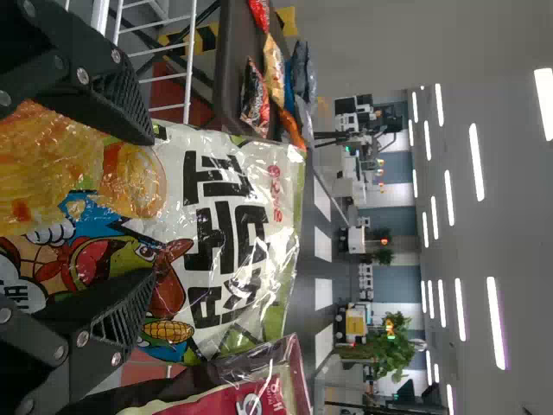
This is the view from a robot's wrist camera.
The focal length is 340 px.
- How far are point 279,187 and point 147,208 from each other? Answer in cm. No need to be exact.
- 9 centimeters.
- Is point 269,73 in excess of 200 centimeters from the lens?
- No.
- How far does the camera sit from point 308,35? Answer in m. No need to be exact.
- 1.84 meters.
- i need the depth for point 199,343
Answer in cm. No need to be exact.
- 19 centimeters.
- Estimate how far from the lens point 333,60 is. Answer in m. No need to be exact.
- 2.01 meters.
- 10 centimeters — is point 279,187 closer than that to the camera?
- No.
